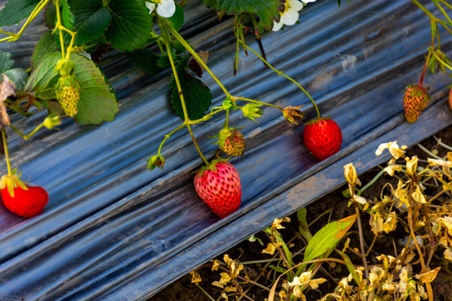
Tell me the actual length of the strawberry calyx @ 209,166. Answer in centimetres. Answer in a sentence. Along its longest axis, the strawberry calyx @ 209,166 measures 2.7 cm.
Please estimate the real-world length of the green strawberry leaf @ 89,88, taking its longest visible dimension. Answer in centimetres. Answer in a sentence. The physical length of the green strawberry leaf @ 89,88 comes to roughly 6.4 cm.
